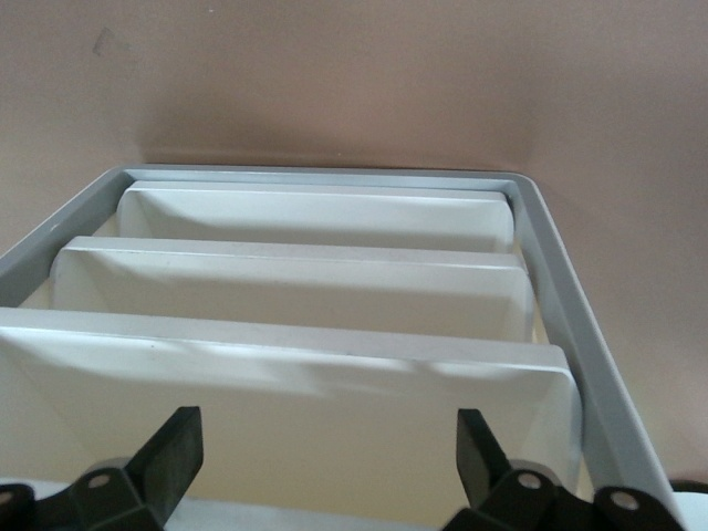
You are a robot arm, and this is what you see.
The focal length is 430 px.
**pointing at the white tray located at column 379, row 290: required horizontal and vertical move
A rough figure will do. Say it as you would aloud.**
right: two centimetres and up: five centimetres

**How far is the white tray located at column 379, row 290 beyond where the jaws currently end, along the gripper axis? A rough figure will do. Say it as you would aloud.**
seven centimetres

